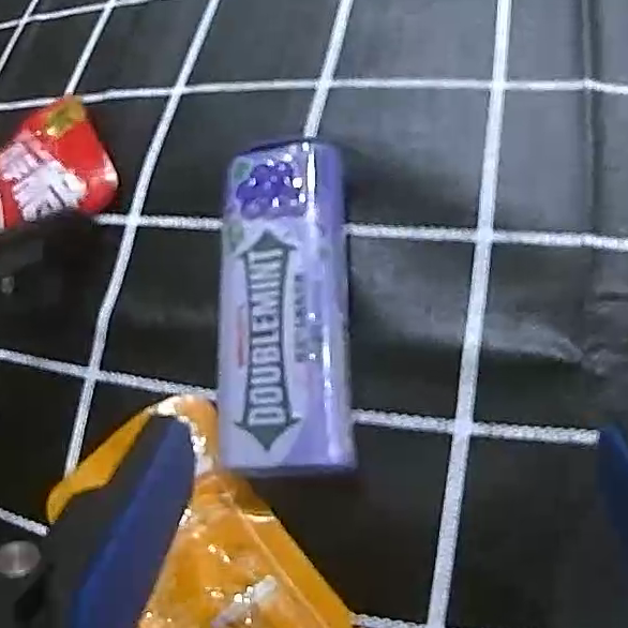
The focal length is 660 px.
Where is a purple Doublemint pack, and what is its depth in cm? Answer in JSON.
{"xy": [285, 304], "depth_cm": 14.1}
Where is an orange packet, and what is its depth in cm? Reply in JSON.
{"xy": [240, 603], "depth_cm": 12.7}
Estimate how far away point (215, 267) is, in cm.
17.1
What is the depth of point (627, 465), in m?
0.096
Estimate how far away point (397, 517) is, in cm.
13.7
